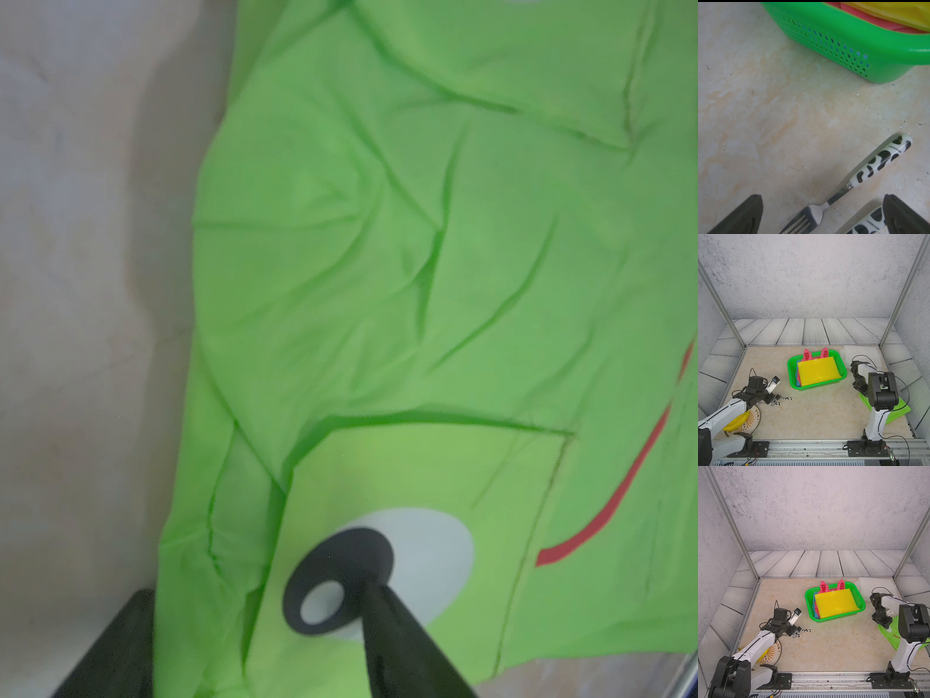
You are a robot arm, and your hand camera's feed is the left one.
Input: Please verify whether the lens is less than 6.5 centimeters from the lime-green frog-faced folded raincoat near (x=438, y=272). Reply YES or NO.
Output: NO
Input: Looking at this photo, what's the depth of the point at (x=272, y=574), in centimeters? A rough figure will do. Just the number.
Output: 8
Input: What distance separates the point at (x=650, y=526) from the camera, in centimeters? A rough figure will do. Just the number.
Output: 16
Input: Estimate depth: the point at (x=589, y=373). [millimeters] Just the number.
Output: 123
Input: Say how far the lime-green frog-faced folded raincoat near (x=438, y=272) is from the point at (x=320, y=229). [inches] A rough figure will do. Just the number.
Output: 1
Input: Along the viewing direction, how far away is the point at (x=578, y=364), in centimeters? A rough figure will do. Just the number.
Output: 12
